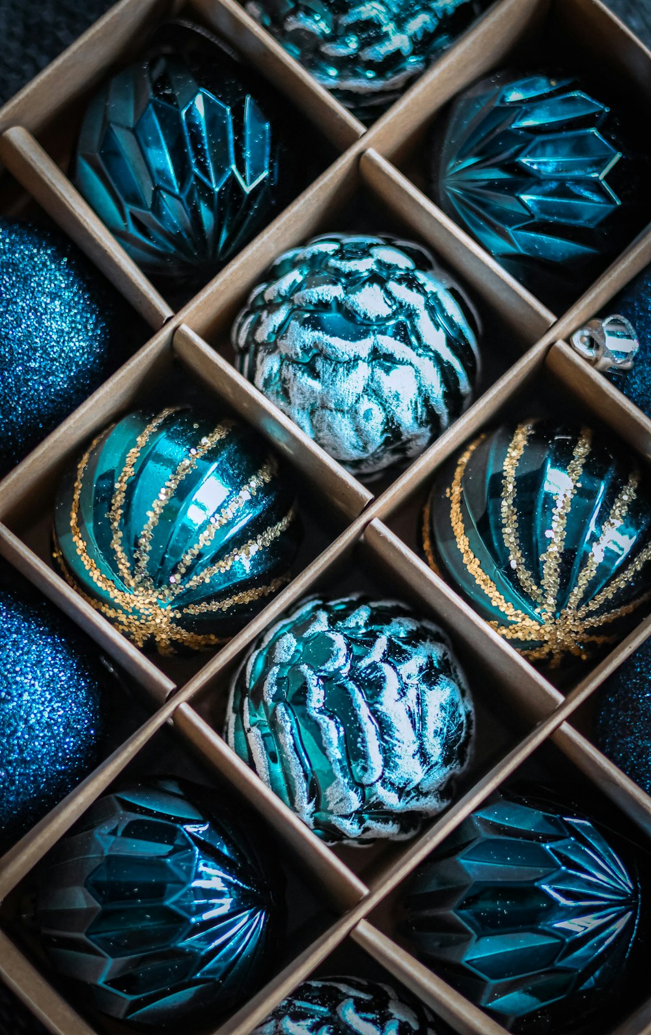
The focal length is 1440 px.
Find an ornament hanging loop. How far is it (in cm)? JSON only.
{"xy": [608, 344], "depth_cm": 34.7}
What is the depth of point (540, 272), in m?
0.365
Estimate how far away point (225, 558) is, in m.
0.347
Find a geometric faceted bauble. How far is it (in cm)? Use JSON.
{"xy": [184, 155], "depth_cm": 35.3}
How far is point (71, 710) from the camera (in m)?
0.346
